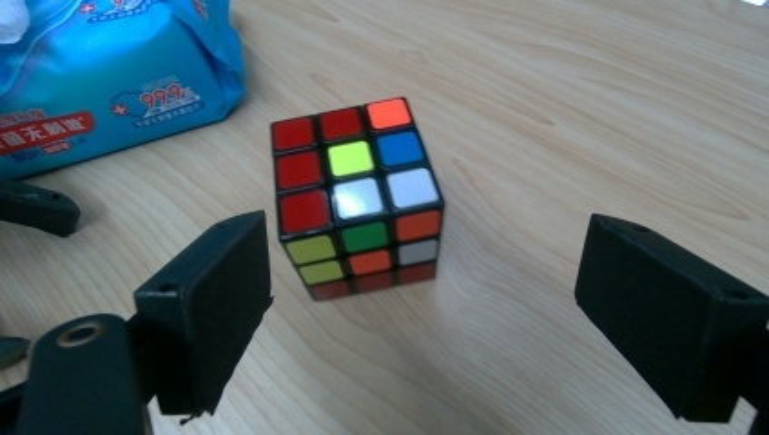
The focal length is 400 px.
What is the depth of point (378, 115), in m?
0.15
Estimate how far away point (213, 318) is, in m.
0.07
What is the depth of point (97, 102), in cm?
20.0
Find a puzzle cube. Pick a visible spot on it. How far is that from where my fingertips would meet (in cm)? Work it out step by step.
Where the fingertips would meet: at (415, 240), depth ≈ 11.2 cm
Puzzle cube: at (358, 193), depth ≈ 13.2 cm
Ahead = object depth − fingertip depth = 13.2 − 11.2 = 2.0 cm
Right of the fingertips ≈ -1.7 cm
Down from the fingertips ≈ -1.5 cm
Total distance = √(ahead² + right² + down²) = √(2.0² + (-1.7)² + (-1.5)²) = 3.0 cm
